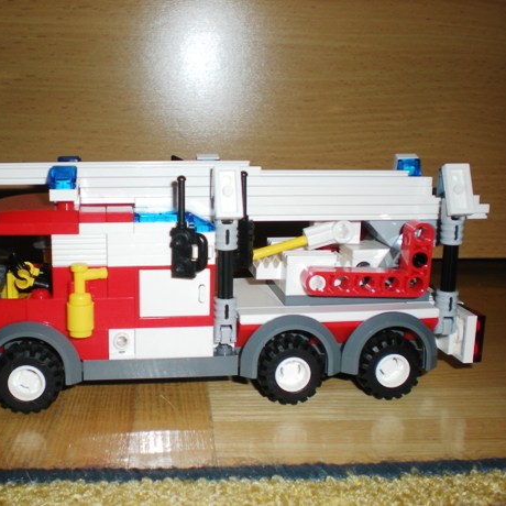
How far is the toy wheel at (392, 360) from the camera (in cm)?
23.7
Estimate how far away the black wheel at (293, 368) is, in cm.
23.3
